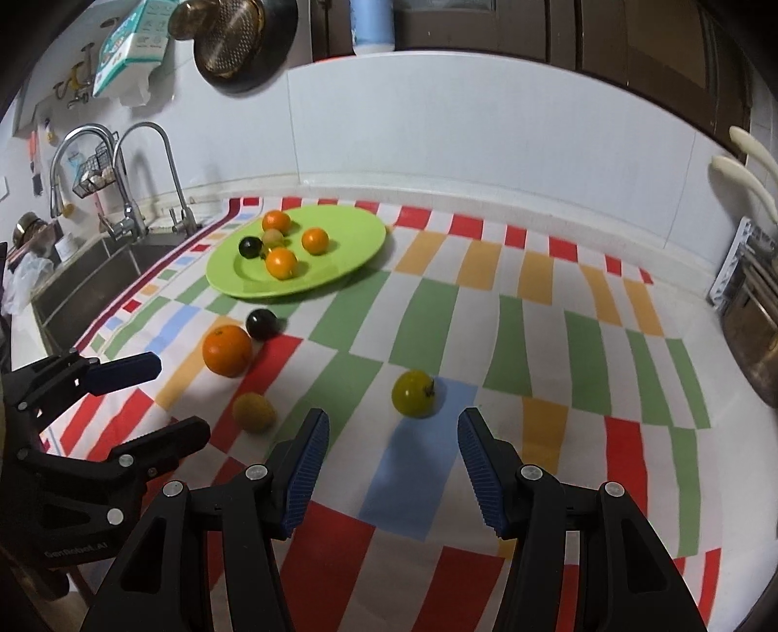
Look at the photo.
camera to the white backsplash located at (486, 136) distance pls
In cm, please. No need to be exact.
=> ~30cm
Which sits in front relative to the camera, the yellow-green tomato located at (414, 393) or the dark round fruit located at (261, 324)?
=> the yellow-green tomato
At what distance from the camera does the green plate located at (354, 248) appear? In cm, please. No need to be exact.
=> ~32cm
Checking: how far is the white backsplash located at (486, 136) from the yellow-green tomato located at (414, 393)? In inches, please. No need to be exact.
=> ~13in
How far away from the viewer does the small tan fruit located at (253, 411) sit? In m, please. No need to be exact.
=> ~0.16m
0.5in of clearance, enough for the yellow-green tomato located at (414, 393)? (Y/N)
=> N
